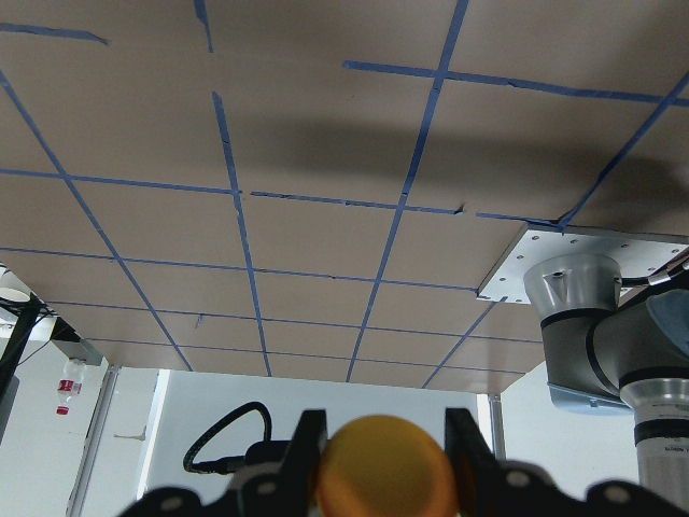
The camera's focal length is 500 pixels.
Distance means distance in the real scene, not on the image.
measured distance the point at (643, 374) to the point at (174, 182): 26 inches
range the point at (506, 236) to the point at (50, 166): 26 inches
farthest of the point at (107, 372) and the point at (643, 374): the point at (107, 372)
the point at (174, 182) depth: 27 inches
